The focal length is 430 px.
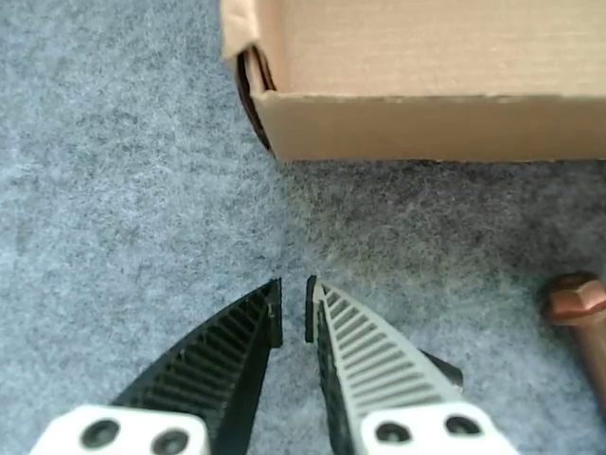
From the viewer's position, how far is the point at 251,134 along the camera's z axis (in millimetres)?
127

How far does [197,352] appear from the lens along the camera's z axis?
0.092 meters

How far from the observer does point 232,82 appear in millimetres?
128

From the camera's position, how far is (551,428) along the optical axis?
0.405 ft

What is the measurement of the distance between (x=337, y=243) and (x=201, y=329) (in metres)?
0.047

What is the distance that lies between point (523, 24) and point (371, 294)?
0.288ft

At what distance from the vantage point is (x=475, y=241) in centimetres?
12.5

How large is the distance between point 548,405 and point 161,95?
143 millimetres

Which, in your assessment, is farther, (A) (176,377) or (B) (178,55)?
(B) (178,55)

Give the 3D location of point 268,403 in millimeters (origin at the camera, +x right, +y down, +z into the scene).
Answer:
(-8, 51, 123)

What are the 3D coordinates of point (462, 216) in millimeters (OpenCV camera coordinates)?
(48, -2, 125)

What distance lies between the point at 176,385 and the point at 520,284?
3.85 inches

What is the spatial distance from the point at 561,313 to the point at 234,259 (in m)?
0.089

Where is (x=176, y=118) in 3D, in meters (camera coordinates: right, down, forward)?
(-0.035, -0.031, 0.127)

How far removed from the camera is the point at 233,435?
0.270 feet

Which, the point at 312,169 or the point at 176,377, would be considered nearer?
the point at 176,377

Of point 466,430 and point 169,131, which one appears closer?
point 466,430

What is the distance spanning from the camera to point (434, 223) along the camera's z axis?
12.5 cm

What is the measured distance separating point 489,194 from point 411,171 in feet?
0.077

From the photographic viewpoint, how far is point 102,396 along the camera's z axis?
12.4cm

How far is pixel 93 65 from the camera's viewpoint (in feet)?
0.420
